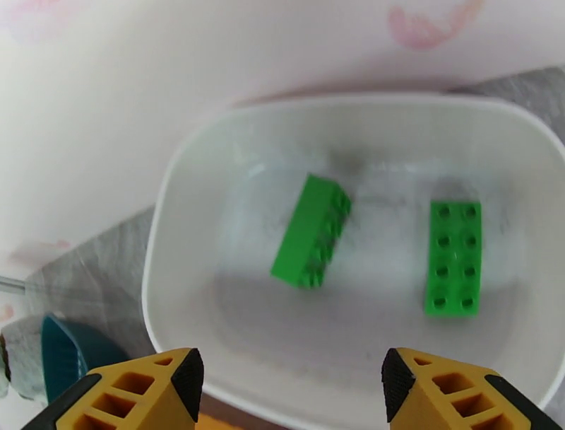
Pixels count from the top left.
Measured in 3D, the distance from the spot at pixel (510, 308) to the white tub @ (176, 234) is 0.22 metres.
From the look of it, the white tub @ (176, 234) is 0.19 metres from the camera.
The estimated depth of the spot at pixel (372, 117) from the camera is 0.15 metres.
